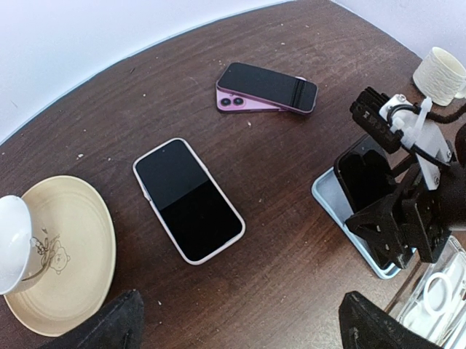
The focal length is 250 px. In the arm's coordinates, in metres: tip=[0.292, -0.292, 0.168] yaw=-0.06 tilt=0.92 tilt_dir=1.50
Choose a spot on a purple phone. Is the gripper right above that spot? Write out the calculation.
Purple phone: at (263, 85)
Going straight down, the gripper lands at: (240, 305)
Gap right in the picture ≈ 0.033 m
Gap up in the picture ≈ 0.295 m
Picture right, in the arm's axes = (cos(yaw), sin(yaw)) = (cos(-0.06), sin(-0.06)) = (0.998, -0.060)
Picture up, in the arm's axes = (-sin(yaw), cos(yaw)) = (0.060, 0.998)
Move = gap right × picture right + gap up × picture up = 0.033 × (0.998, -0.060) + 0.295 × (0.060, 0.998) = (0.051, 0.292) m
Goal = tip + move = (0.292, -0.292) + (0.051, 0.292) = (0.343, 0.000) m
Length of the move = √(0.051² + 0.292²) = 0.296 m
Lined up (within 0.02 m)? 0.296 ≥ 0.02, so no
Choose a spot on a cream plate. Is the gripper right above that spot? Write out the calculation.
Cream plate: at (71, 290)
Going straight down, the gripper lands at: (240, 305)
Gap right in the picture ≈ -0.198 m
Gap up in the picture ≈ -0.005 m (measured parallel to the ground, though from here the point appears above the landing spot)
Picture right, in the arm's axes = (cos(yaw), sin(yaw)) = (cos(-0.06), sin(-0.06)) = (0.998, -0.060)
Picture up, in the arm's axes = (-sin(yaw), cos(yaw)) = (0.060, 0.998)
Move = gap right × picture right + gap up × picture up = -0.198 × (0.998, -0.060) + (-0.005) × (0.060, 0.998) = (-0.198, 0.007) m
Goal = tip + move = (0.292, -0.292) + (-0.198, 0.007) = (0.094, -0.285) m
Length of the move = √((-0.198)² + 0.007²) = 0.198 m
Lined up (within 0.02 m)? 0.198 ≥ 0.02, so no
